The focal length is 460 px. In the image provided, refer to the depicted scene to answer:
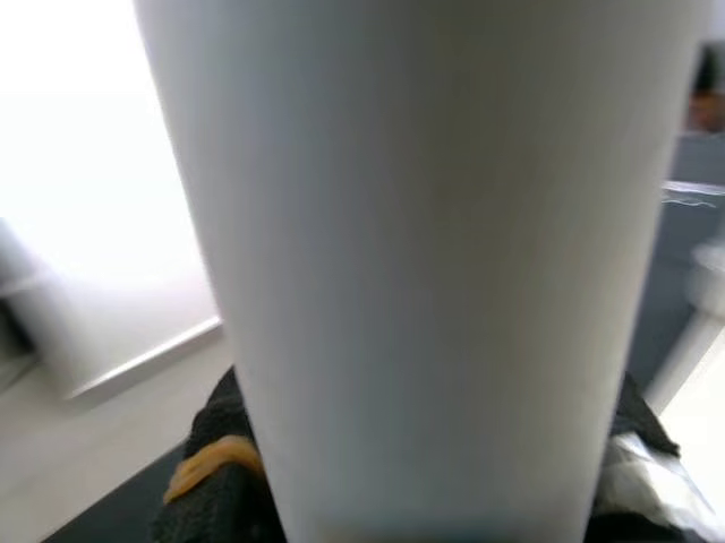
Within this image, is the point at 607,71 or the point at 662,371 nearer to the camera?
the point at 607,71

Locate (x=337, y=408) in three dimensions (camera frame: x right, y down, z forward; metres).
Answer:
(-0.003, 0.018, 0.055)

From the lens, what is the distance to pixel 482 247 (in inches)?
1.81

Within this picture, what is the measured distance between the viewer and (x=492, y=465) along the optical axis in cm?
5.8

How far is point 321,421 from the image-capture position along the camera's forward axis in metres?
0.056

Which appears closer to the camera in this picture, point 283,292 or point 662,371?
point 283,292

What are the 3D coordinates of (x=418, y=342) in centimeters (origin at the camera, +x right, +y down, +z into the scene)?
(0.6, 0.9, 4.9)

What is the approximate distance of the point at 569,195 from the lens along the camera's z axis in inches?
1.78

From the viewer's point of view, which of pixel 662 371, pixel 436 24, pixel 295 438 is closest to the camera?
pixel 436 24

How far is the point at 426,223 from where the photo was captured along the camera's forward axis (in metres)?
0.045

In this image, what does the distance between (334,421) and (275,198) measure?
0.092 ft

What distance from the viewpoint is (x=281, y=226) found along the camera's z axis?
0.153 feet

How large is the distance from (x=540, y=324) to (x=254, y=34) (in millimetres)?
40

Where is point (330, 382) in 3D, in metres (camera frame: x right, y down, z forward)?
(-0.004, 0.014, 0.053)

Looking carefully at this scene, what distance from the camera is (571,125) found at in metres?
0.043

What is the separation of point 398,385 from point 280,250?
2.0 centimetres

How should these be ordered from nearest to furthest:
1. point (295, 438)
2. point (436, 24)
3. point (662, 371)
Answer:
point (436, 24), point (295, 438), point (662, 371)

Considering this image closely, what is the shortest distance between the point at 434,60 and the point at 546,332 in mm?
31

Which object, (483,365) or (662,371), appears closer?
(483,365)

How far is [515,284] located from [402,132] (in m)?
0.019

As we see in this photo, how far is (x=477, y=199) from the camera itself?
0.044m

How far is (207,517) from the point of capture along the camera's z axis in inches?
2.38
